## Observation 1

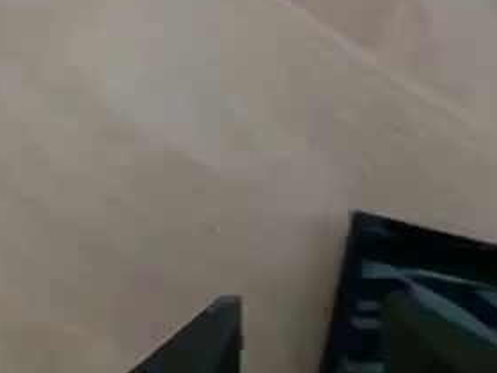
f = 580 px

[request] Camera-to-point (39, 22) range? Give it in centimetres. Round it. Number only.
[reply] 14
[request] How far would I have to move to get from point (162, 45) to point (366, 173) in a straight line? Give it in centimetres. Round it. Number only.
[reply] 6
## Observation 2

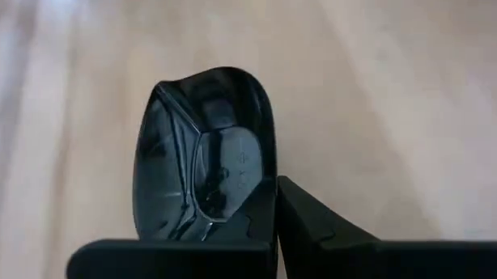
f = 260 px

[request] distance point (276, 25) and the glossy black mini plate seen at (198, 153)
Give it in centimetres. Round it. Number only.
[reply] 11
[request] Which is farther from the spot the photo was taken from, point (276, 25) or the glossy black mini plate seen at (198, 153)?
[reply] point (276, 25)
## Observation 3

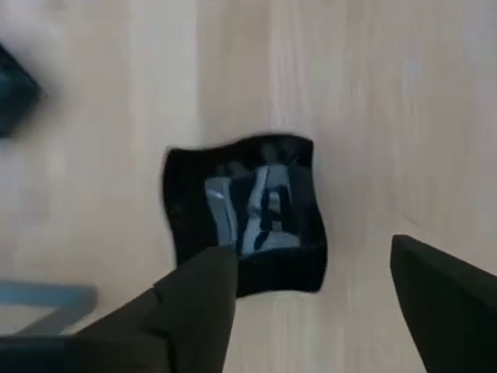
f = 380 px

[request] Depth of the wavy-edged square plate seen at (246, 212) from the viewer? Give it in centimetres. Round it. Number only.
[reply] 20
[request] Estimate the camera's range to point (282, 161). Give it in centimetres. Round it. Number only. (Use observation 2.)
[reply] 14
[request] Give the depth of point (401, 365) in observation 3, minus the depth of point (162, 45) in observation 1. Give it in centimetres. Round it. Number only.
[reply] 8
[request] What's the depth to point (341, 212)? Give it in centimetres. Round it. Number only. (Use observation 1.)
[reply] 15
